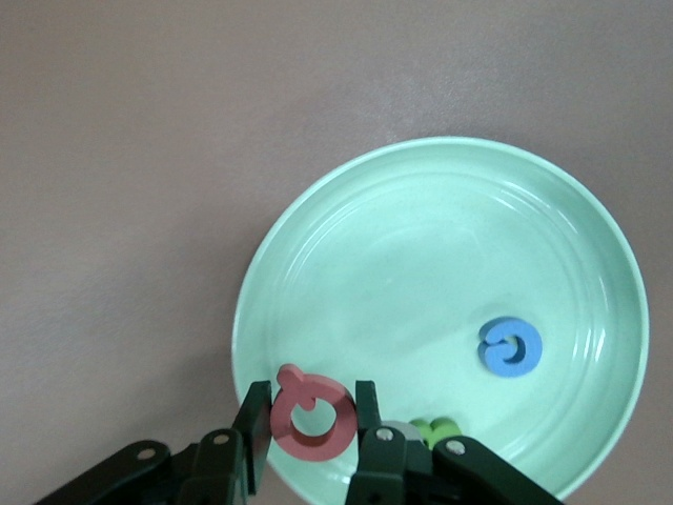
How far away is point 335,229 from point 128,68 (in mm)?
129

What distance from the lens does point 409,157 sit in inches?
7.43

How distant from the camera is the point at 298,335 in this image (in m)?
0.208

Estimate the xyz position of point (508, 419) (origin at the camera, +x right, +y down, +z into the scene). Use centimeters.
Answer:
(9.2, 9.0, 22.0)

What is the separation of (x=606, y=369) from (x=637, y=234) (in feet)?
0.242

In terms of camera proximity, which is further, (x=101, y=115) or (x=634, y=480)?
(x=634, y=480)

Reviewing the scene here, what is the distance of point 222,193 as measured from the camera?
206 millimetres

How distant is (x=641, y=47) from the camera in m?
0.203

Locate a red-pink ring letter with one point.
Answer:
(308, 412)

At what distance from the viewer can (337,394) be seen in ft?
0.499

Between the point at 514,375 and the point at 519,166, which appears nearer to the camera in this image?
the point at 519,166

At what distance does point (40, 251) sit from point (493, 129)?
0.788ft

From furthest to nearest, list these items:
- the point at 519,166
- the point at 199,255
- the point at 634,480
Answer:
the point at 634,480 → the point at 199,255 → the point at 519,166

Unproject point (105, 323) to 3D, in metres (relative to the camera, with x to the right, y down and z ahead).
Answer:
(-0.123, 0.036, 0.212)

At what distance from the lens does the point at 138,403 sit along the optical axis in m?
0.218

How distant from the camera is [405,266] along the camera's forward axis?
8.23 inches

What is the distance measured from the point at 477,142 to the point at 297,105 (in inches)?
3.50

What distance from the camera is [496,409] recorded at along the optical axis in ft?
0.720
